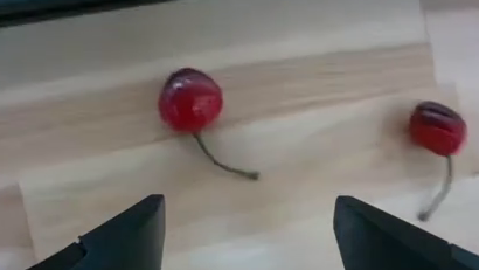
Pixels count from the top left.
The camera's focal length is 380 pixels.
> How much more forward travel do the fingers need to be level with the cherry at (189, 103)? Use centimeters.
3.4 centimeters
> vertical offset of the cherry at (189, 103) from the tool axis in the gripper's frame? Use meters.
up: 0.024 meters
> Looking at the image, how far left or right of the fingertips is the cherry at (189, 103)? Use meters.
left: 0.020 meters
